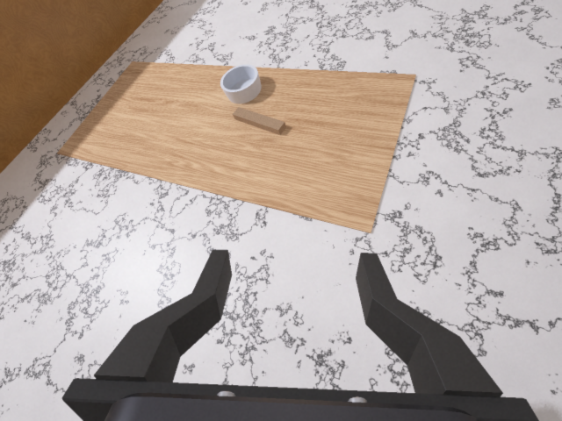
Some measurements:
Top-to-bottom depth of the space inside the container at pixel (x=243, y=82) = 0.023 m
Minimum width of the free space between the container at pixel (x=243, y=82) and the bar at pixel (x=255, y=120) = 0.018 m
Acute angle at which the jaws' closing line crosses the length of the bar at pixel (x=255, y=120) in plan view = 32 deg
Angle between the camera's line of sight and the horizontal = 59 deg
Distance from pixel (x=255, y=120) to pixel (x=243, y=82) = 0.107 m
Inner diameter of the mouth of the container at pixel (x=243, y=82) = 0.055 m
